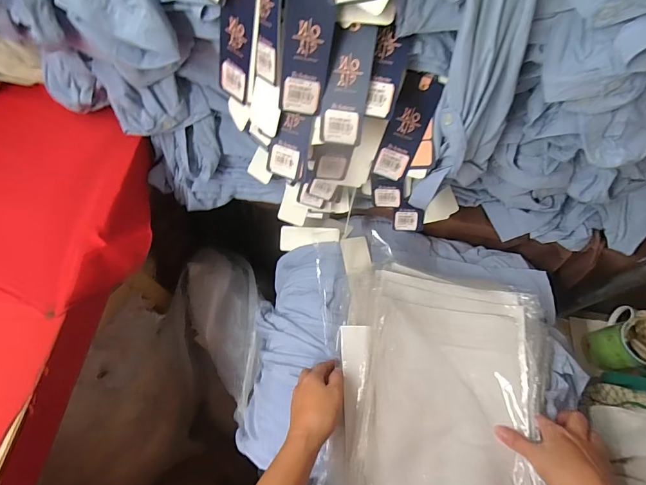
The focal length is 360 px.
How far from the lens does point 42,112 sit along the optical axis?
1.704ft

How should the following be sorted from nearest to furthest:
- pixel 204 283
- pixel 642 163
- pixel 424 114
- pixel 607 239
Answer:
pixel 424 114 → pixel 642 163 → pixel 607 239 → pixel 204 283

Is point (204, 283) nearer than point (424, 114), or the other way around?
point (424, 114)

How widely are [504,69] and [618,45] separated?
0.299 feet

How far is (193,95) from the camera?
20.01 inches

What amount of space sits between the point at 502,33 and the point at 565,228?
36.7cm

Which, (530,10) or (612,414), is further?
(612,414)

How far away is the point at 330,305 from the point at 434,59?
36.3cm

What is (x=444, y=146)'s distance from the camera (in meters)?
0.42

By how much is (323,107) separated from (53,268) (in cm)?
36.4

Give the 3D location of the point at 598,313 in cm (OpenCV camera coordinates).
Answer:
(54.1, 14.1, 71.9)

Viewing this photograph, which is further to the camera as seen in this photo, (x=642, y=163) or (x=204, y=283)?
(x=204, y=283)

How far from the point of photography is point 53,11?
1.238 feet

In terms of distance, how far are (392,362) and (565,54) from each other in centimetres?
39.1

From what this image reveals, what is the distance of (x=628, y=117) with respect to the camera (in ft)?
1.29

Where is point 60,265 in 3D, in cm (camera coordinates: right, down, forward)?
(-31.3, 2.8, 41.9)

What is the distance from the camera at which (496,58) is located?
351 millimetres

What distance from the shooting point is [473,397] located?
487mm

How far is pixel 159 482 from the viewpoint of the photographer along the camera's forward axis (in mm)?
1052

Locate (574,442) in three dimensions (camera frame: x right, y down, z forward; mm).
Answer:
(279, 223, 405)

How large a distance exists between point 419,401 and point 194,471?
970 millimetres

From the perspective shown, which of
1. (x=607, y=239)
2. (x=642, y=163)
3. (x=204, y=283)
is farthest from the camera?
(x=204, y=283)

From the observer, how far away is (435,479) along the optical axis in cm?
43.3
